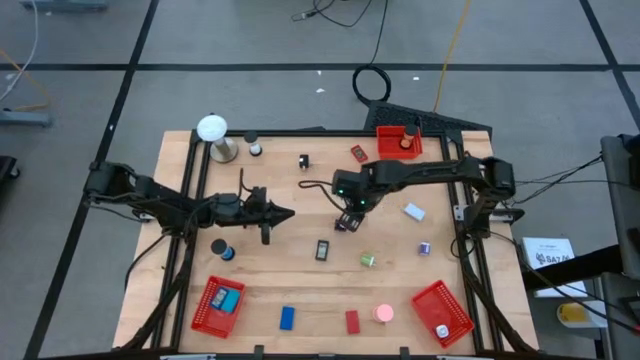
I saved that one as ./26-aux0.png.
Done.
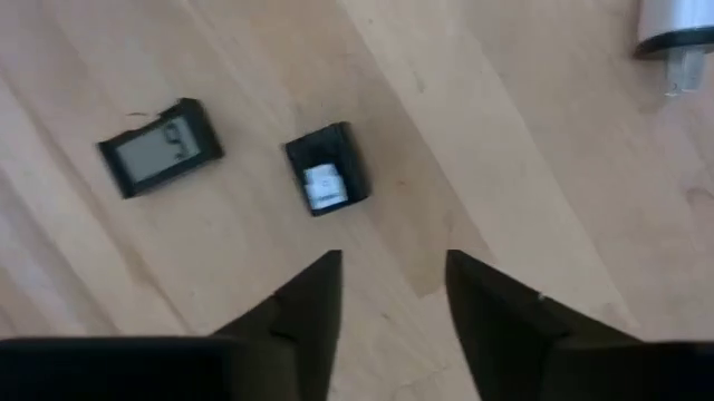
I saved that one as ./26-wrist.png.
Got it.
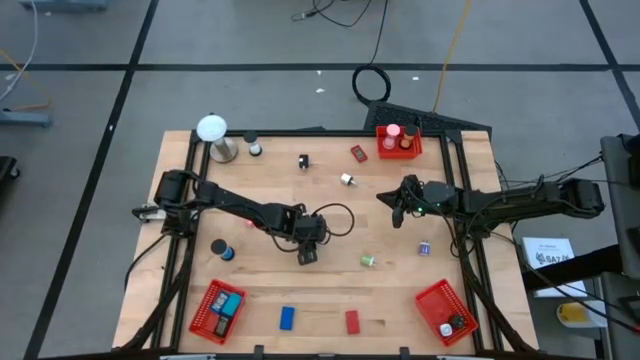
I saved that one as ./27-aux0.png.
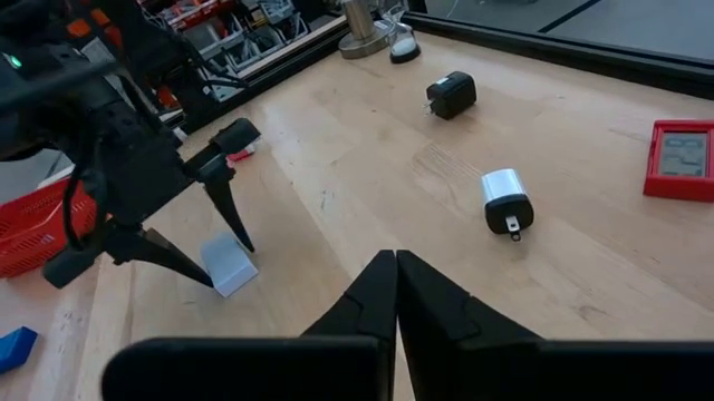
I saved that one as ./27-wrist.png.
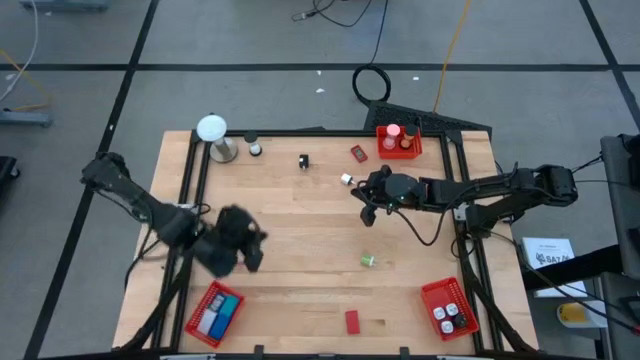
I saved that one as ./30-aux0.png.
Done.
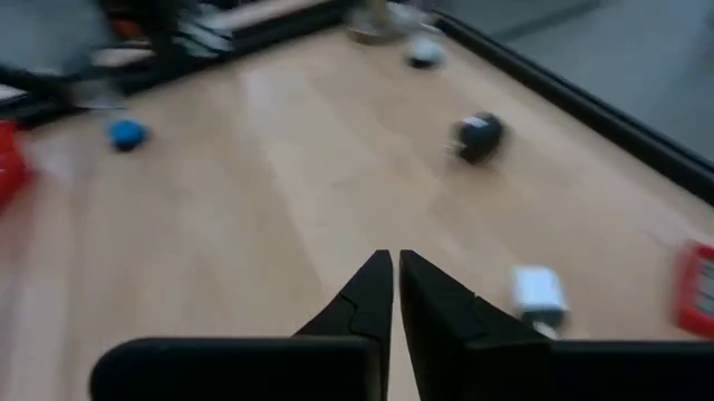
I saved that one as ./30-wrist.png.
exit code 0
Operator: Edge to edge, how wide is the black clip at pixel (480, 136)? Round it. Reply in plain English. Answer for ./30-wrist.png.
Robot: The real-world width of the black clip at pixel (480, 136) is close to 0.04m.
